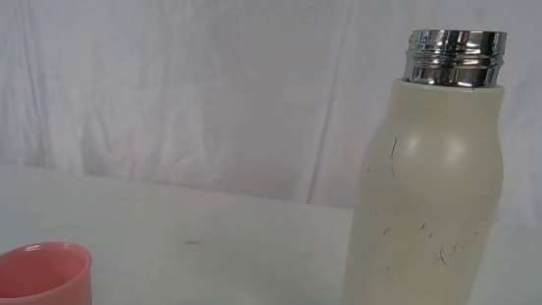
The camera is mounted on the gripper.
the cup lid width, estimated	2.2 cm
